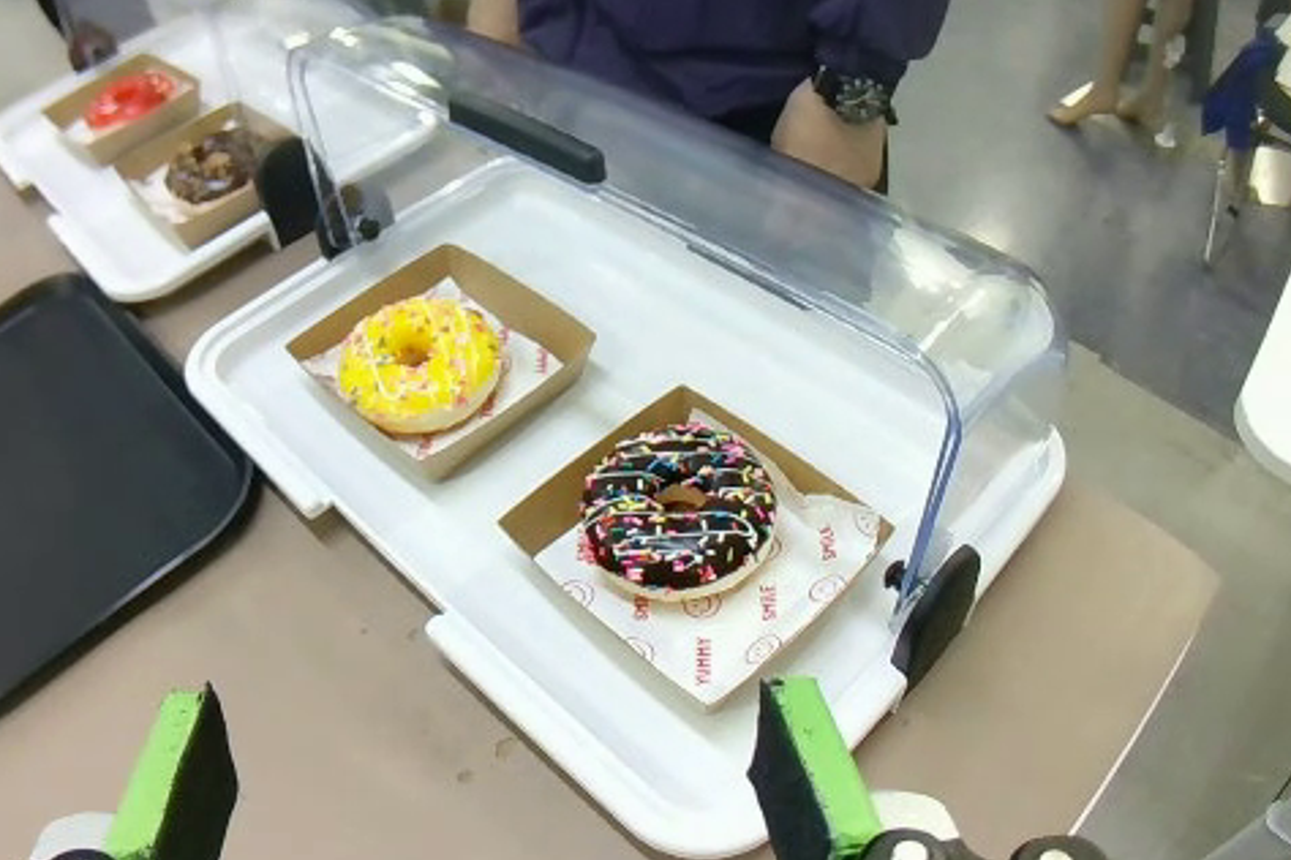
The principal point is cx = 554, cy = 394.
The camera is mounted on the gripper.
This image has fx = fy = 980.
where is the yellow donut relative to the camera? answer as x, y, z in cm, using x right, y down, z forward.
(-7.4, -1.8, 55.8)

